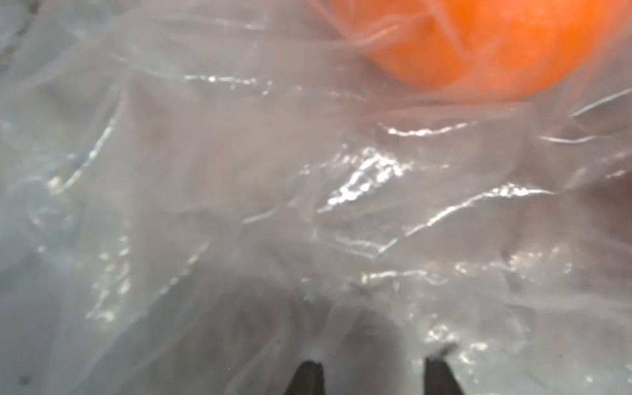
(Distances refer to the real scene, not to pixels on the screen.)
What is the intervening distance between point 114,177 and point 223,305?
36mm

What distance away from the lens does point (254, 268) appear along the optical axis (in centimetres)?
10.3

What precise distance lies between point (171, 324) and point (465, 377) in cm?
7.0

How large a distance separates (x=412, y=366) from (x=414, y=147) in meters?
0.049

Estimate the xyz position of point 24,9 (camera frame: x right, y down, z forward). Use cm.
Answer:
(-6.6, -4.1, 10.5)

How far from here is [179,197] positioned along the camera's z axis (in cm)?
10.3

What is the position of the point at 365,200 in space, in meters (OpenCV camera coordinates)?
(0.012, 0.000, 0.104)

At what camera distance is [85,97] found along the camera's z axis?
10.5cm

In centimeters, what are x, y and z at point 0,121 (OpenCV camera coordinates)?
(-6.8, -1.7, 10.3)

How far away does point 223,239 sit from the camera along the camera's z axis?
0.103 m

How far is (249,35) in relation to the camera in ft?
0.345

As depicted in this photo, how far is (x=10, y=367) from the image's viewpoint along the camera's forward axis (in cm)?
10.1

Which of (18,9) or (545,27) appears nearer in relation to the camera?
(545,27)

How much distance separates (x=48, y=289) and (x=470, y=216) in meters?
0.096

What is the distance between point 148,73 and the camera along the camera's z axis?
105mm

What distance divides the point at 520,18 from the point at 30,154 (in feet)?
0.346

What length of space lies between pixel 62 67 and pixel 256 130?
46 millimetres

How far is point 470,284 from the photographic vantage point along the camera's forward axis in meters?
0.107

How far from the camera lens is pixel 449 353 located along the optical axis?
4.21 inches
